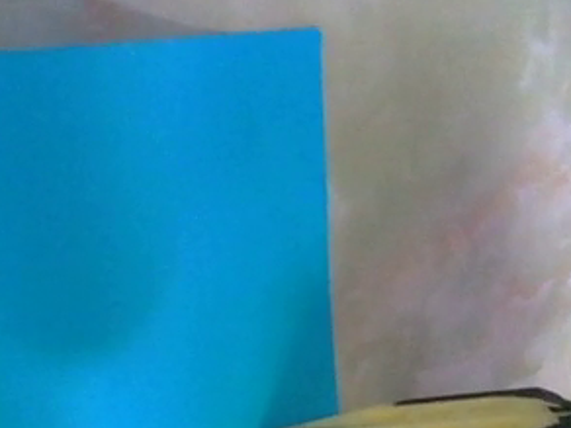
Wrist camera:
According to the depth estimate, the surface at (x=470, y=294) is 0.211 m from the camera.
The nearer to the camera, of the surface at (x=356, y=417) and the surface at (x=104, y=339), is the surface at (x=104, y=339).
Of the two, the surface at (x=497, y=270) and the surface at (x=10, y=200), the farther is the surface at (x=497, y=270).
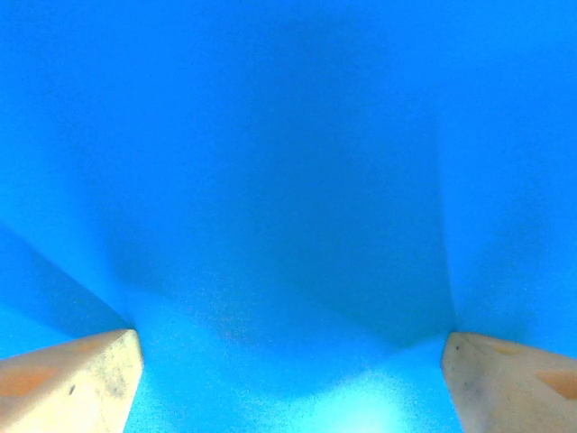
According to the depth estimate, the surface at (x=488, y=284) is 0.084 m from the camera.
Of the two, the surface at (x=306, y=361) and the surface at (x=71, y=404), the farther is the surface at (x=306, y=361).
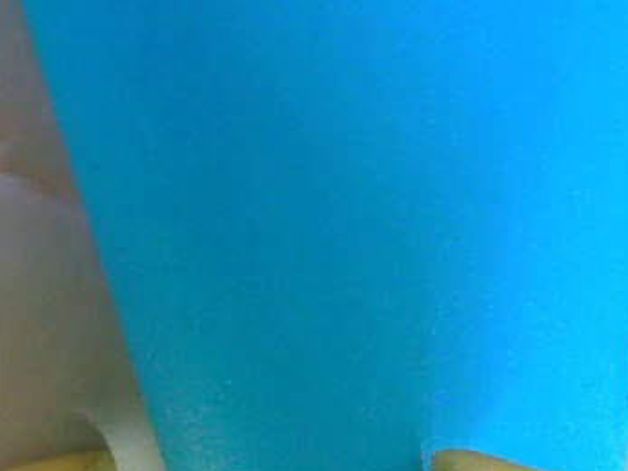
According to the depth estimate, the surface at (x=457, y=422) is 0.119 m from the camera.
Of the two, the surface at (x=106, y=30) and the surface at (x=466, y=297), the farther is the surface at (x=466, y=297).
